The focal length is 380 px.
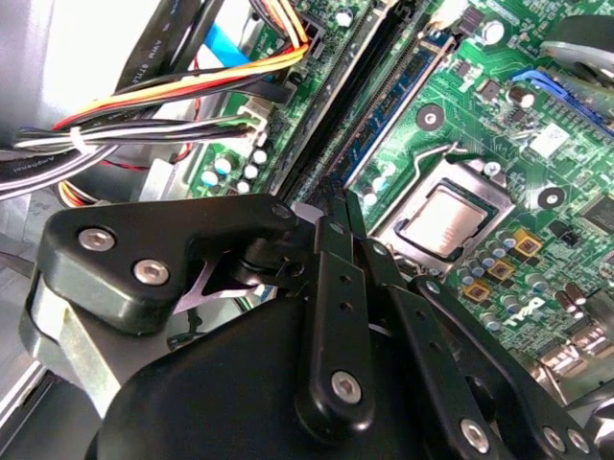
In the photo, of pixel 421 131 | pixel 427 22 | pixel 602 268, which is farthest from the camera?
pixel 602 268

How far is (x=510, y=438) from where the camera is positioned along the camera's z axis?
0.084 meters

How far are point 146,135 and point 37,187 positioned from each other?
4.5 cm

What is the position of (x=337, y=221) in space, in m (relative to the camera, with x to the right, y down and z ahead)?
(0.011, -0.002, 0.132)

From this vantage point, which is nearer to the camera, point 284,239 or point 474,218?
point 284,239

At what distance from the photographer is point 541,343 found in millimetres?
237

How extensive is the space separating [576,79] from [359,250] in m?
0.090

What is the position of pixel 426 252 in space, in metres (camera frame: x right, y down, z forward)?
(0.063, 0.013, 0.199)

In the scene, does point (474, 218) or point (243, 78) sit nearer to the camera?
point (243, 78)

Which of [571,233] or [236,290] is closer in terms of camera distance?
[236,290]

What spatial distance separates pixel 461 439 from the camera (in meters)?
0.063

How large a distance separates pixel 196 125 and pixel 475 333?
4.35 inches

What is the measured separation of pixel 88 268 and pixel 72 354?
0.019m

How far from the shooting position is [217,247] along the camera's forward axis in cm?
9.8

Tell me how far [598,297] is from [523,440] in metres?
0.177

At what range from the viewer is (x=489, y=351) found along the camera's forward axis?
99 mm

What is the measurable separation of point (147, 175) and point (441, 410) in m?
0.187

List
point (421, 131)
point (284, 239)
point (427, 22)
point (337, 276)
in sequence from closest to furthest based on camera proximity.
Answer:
point (337, 276)
point (284, 239)
point (427, 22)
point (421, 131)

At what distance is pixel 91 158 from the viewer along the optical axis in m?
0.138

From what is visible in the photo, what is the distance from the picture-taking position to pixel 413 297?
0.099 metres

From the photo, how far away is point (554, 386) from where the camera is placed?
233 mm

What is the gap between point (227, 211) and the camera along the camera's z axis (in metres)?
0.103

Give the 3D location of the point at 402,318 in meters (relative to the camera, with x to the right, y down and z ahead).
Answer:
(0.023, 0.022, 0.090)
